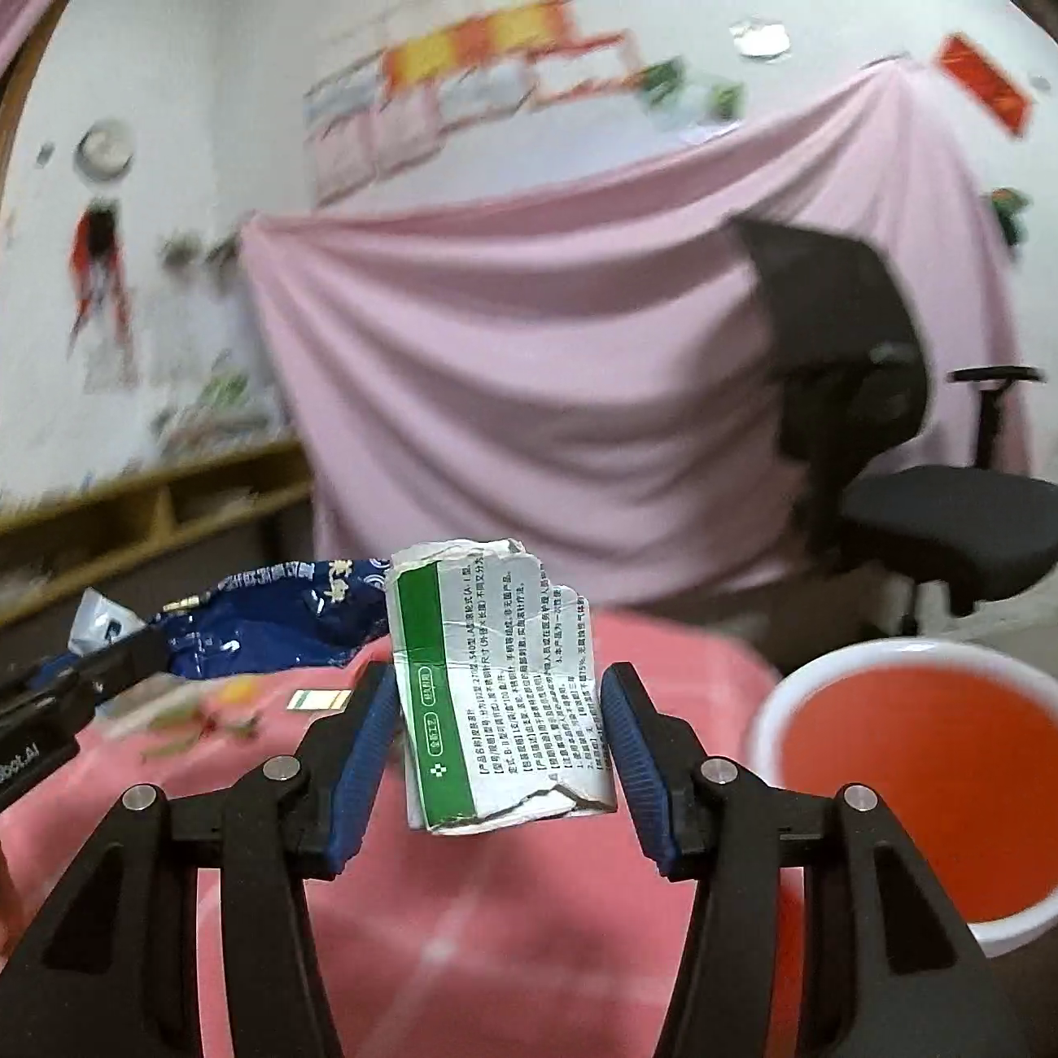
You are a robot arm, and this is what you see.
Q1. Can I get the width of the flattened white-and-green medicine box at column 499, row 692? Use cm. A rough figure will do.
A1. 4

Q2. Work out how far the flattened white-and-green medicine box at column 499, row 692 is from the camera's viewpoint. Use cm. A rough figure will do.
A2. 11

